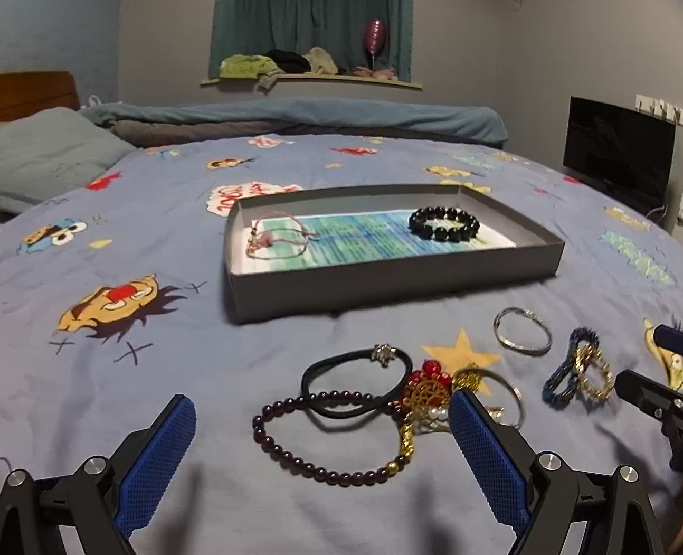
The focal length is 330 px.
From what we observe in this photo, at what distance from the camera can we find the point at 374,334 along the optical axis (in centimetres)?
19.5

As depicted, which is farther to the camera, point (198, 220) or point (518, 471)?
point (198, 220)

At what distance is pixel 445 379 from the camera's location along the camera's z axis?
163 millimetres

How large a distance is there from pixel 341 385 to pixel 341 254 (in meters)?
0.156

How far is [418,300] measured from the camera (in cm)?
22.7

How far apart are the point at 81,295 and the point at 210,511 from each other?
22.8 cm

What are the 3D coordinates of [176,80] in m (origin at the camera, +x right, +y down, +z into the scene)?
(-1.134, -1.440, 1.783)

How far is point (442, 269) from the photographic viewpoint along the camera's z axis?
22.3 centimetres

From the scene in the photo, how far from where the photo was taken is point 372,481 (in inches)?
4.72

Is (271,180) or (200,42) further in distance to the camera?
(200,42)

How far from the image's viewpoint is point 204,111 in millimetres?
1057

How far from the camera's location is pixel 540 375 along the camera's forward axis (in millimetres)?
174

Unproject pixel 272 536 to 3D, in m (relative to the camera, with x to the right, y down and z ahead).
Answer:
(-0.026, 0.100, 0.095)

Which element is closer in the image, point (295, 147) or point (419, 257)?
point (419, 257)

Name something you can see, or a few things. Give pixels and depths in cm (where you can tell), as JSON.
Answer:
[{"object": "purple bead bracelet", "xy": [323, 446]}, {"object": "pink cord bracelet", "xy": [277, 235]}, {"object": "grey tray", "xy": [392, 280], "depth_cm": 21.6}, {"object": "black bead bracelet", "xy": [443, 224]}]

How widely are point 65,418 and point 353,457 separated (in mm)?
150

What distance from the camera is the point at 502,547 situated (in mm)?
88

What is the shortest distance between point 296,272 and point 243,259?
0.108 m
